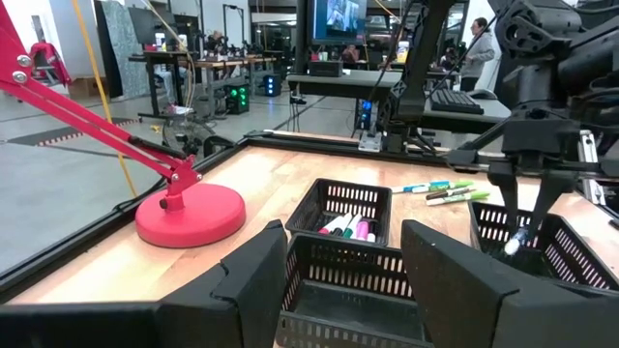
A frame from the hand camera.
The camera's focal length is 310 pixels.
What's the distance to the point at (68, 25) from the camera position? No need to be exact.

361 centimetres

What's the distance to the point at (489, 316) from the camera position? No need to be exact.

6 centimetres

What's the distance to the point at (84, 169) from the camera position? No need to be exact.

270 centimetres

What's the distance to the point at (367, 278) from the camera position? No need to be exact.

33 centimetres

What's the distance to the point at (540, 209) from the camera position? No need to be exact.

35 centimetres

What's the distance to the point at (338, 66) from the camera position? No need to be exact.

111 centimetres

